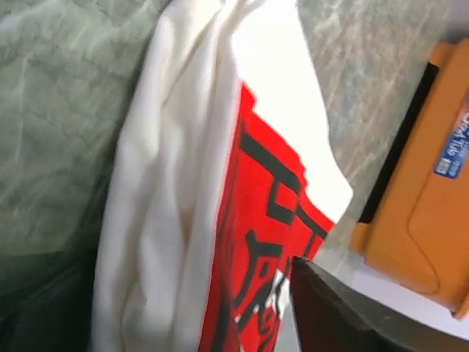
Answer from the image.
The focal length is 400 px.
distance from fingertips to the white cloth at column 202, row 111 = 5.6 centimeters
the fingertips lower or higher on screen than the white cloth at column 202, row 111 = lower
